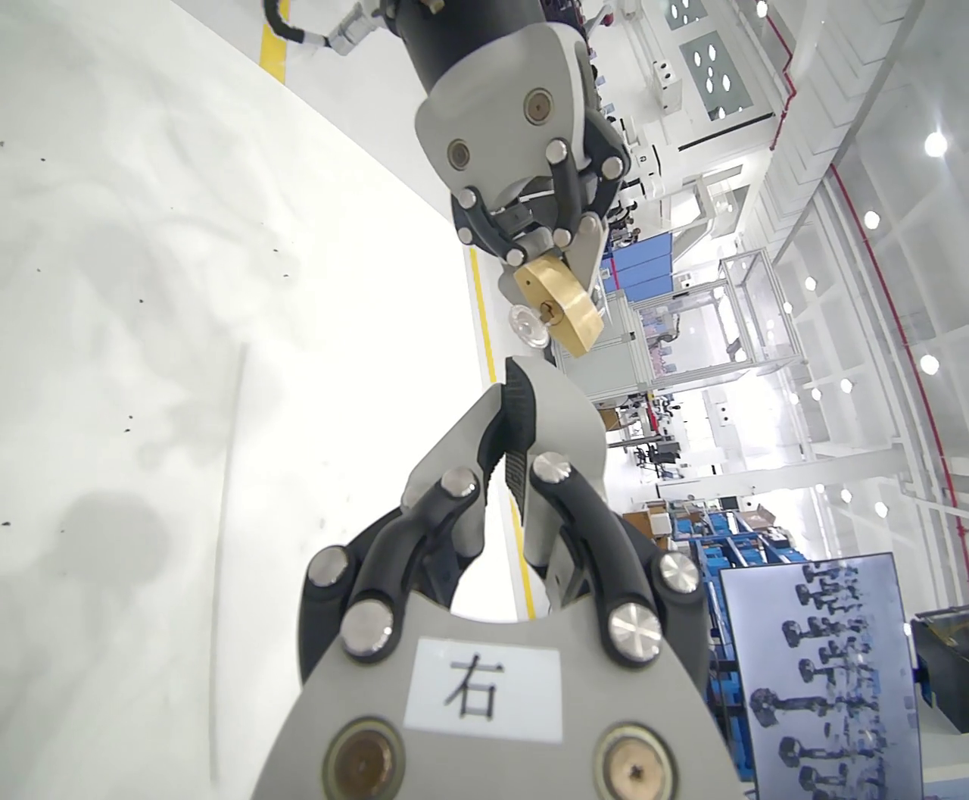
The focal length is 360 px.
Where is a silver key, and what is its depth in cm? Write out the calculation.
Position in the image: (526, 326)
Edges: (511, 308), (545, 347)
Size in pixels = sqrt((545 - 511)^2 + (347 - 308)^2) = 52 px
Actual size: about 2.4 cm
Distance = focal length * actual size / size in pixels = 360 * 2.4 / 52 = 16.6 cm
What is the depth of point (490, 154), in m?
0.144
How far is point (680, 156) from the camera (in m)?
5.580
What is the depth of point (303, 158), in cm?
36.9
